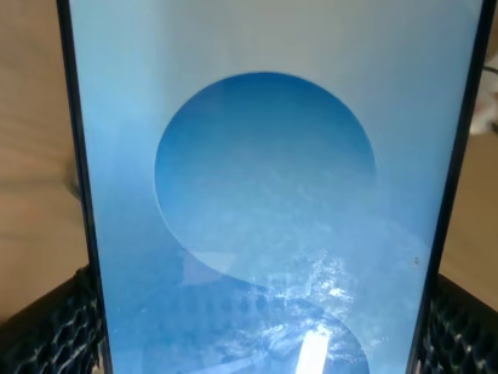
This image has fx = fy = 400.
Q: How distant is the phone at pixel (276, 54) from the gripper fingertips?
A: 5.8 centimetres
